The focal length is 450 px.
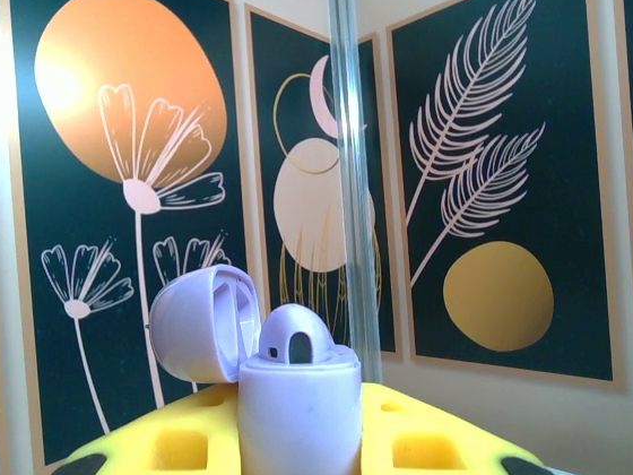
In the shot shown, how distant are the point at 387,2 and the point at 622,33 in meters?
0.399

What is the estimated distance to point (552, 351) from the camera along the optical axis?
2.272 feet

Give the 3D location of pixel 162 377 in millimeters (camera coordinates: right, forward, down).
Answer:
(-205, 580, 185)

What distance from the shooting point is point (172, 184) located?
610 millimetres

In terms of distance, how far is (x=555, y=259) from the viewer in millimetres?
685

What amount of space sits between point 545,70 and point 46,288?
736 mm

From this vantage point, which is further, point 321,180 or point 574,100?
point 321,180

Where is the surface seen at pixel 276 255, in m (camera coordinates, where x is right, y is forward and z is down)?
(-0.069, 0.754, 0.030)

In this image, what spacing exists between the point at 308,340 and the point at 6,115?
533 millimetres

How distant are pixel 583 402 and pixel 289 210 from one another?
21.20 inches

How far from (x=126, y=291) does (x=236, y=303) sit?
0.520m

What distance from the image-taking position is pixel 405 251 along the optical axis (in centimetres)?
85.1

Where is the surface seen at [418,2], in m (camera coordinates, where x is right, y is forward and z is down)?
(0.181, 0.806, -0.418)

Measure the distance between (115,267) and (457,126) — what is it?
585 mm

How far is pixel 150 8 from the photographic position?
0.602 m

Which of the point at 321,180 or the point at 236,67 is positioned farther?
the point at 321,180

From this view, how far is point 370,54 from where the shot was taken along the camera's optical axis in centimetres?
87.7

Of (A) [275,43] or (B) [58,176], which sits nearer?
(B) [58,176]

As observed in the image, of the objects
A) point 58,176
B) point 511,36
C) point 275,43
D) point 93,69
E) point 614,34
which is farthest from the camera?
point 275,43

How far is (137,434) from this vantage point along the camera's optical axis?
6.5 cm

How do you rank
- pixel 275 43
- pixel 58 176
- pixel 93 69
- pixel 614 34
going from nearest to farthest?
pixel 58 176 → pixel 93 69 → pixel 614 34 → pixel 275 43

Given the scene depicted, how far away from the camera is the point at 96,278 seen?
52.4 centimetres

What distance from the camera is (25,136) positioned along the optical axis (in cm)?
47.5
